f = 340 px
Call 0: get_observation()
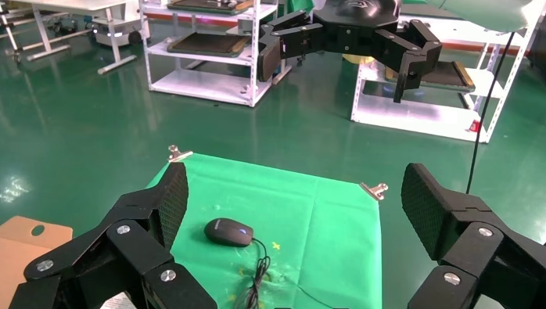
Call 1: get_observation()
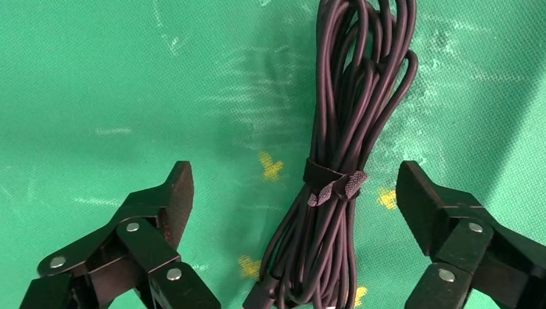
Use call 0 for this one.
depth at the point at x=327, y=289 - 62.6 cm.
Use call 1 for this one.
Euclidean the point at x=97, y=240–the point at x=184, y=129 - 8.0 cm.
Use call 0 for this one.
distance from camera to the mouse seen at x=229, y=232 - 68.1 cm.
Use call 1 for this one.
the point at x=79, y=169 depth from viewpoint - 18.0 cm.
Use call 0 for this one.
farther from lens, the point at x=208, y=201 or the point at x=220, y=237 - The point at x=208, y=201.
